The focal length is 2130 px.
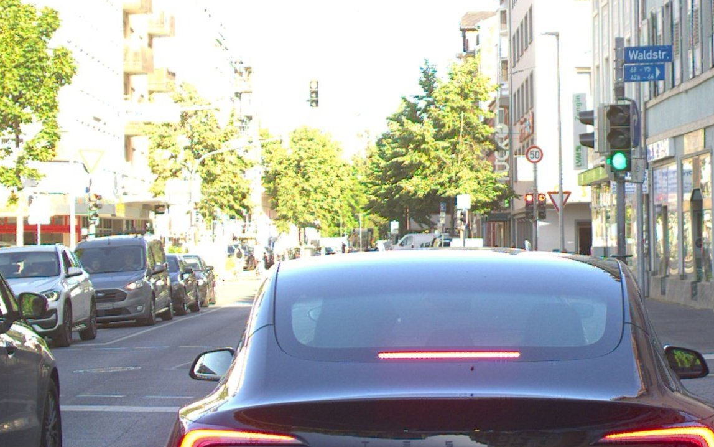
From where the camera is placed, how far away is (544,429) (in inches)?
224

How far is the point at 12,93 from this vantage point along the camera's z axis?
4450 cm

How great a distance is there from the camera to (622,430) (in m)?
5.64

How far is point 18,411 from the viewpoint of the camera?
37.1ft

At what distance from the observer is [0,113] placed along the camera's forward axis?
146 feet

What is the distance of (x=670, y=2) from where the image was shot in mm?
53385

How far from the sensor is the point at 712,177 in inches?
2125

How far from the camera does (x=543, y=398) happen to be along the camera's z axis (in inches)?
224
